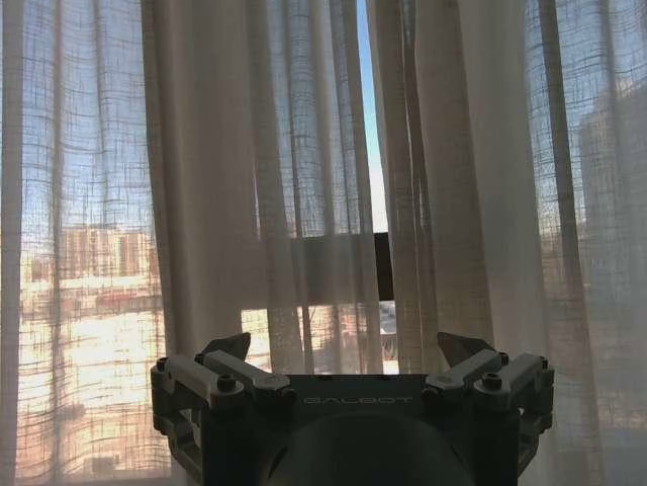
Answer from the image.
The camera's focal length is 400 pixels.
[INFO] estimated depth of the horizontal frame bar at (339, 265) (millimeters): 686
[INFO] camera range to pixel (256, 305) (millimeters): 689
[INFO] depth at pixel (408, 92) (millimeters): 673
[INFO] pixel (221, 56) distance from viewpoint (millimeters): 682
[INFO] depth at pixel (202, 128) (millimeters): 688
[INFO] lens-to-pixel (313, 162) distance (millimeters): 686
